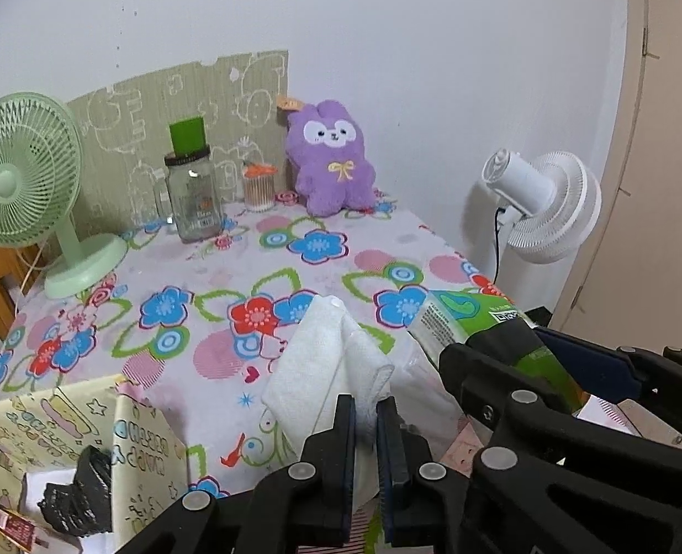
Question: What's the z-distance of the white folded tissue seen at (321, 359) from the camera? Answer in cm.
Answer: 14.3 cm.

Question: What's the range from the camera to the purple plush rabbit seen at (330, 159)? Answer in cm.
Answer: 52.8 cm.

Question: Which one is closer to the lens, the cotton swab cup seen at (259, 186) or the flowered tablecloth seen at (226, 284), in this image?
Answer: The flowered tablecloth.

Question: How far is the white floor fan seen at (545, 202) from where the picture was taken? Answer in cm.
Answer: 64.1 cm.

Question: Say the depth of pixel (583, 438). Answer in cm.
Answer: 5.1 cm.

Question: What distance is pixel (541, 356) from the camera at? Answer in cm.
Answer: 10.7 cm.

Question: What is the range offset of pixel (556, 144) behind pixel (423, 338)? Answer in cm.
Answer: 68.4 cm.

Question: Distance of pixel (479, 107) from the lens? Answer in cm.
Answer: 68.7 cm.

